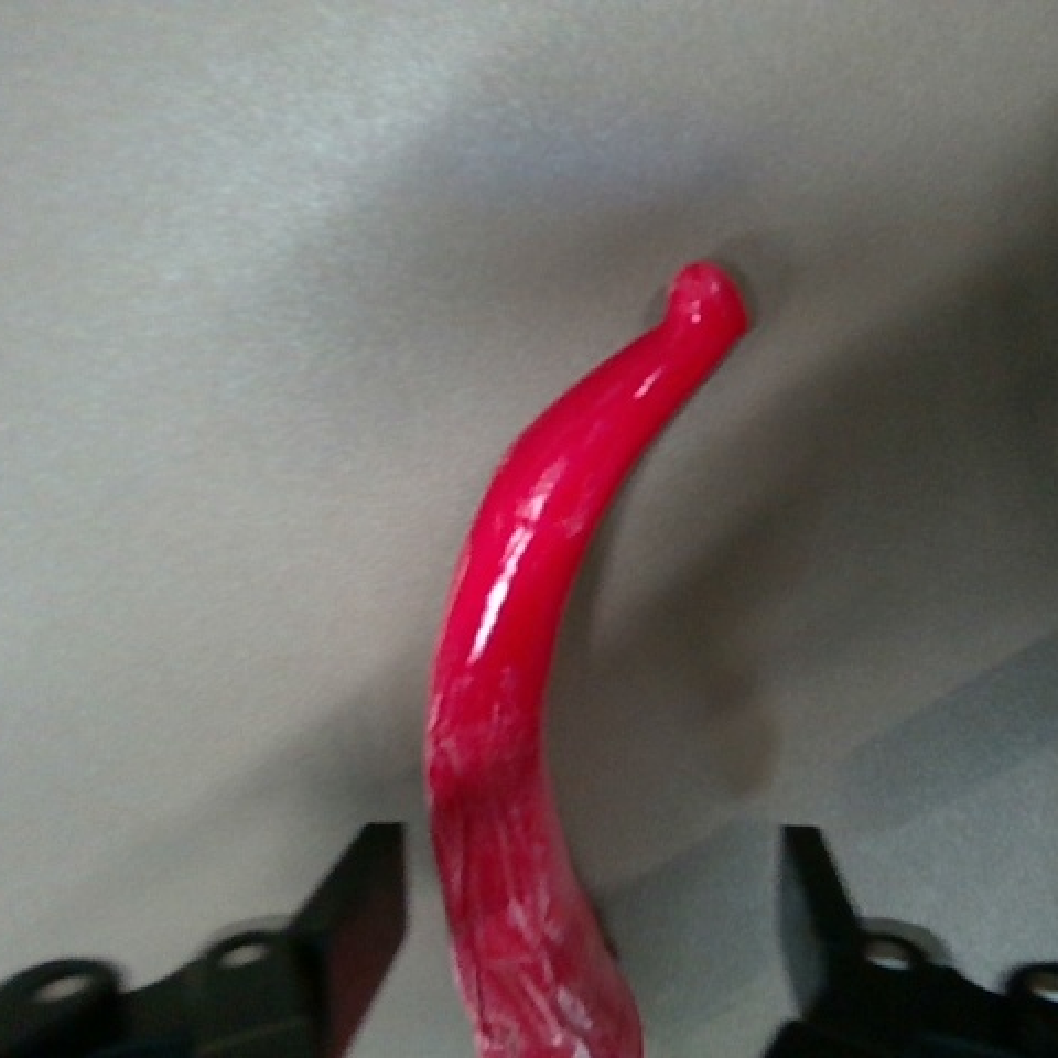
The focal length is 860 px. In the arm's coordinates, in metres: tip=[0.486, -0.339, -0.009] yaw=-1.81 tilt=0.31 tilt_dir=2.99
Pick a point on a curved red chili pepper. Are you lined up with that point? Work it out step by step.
Curved red chili pepper: at (543, 986)
Going straight down, the gripper lands at: (592, 861)
Offset right in the image ≈ -0.008 m
Offset up in the image ≈ -0.002 m
Image right, in the arm's axes = (cos(yaw), sin(yaw)) = (cos(-1.81), sin(-1.81)) = (-0.237, -0.972)
Image up, in the arm's axes = (-sin(yaw), cos(yaw)) = (0.972, -0.237)
Move = offset right × image right + offset up × image up = -0.008 × (-0.237, -0.972) + (-0.002) × (0.972, -0.237) = (0.000, 0.008) m
Target = tip + move = (0.486, -0.339) + (0.000, 0.008) = (0.486, -0.331) m
Distance to move = √(0.000² + 0.008²) = 0.008 m
Lined up (within 0.02 m)? 0.008 < 0.02, so yes
